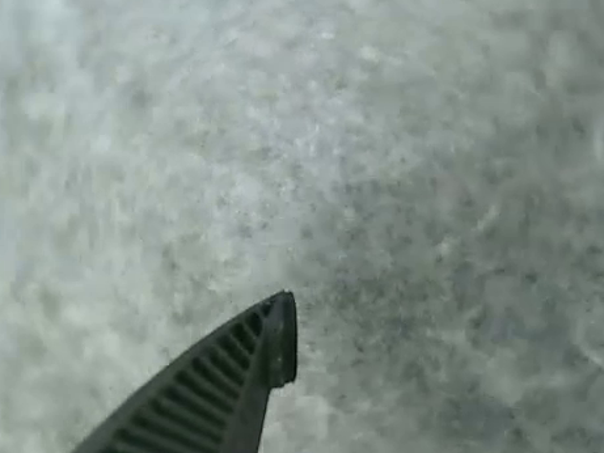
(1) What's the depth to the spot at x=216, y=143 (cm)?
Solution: 15.7 centimetres
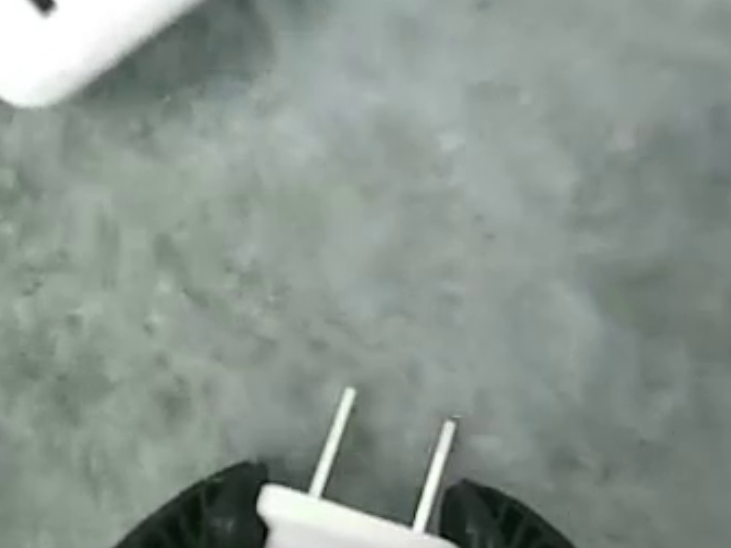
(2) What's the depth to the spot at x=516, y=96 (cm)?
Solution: 12.3 centimetres
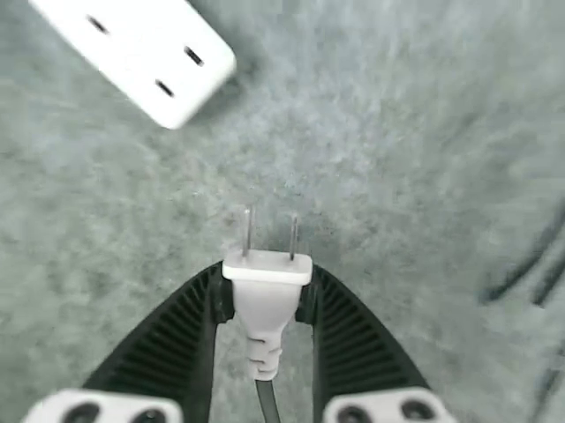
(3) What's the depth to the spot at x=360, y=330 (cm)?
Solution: 9.9 centimetres
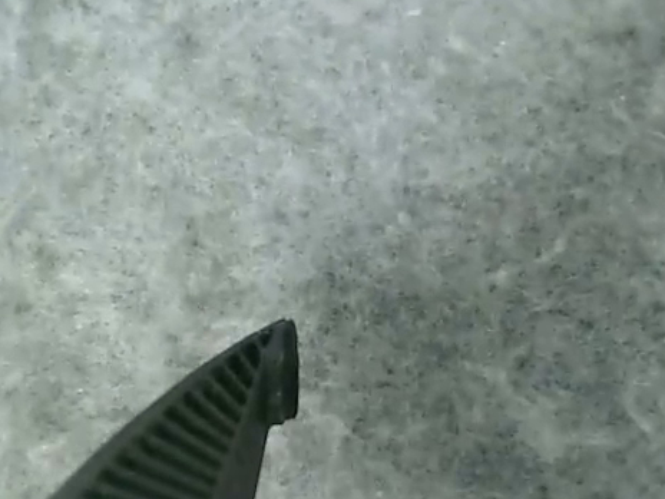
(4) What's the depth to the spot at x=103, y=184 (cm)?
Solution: 15.1 centimetres
